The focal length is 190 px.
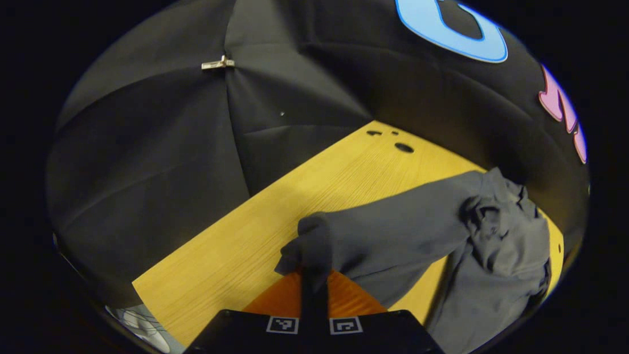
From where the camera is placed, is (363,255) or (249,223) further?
(249,223)

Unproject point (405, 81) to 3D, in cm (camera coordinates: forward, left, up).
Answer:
(37.0, -23.2, 28.8)

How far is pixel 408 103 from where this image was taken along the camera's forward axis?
41.8 centimetres

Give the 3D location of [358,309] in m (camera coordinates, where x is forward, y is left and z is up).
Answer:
(0.072, -0.024, -0.080)

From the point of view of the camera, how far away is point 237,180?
1.967 ft

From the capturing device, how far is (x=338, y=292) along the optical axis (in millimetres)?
92

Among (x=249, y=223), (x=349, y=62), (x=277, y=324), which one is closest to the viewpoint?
(x=277, y=324)

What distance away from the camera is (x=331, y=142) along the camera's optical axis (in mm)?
607

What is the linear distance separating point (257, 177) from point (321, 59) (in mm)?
489

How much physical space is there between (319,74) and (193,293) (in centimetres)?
62.2

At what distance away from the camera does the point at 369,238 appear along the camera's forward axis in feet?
0.647

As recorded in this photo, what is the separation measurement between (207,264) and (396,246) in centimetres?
23.1

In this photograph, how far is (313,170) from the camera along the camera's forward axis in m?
0.331

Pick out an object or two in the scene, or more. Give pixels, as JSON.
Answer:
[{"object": "shoulder", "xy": [487, 219]}]

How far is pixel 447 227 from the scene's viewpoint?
0.213 meters

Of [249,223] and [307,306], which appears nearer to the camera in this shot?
[307,306]

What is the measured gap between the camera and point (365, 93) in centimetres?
47.3

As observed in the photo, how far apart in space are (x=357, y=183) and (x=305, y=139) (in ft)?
1.115
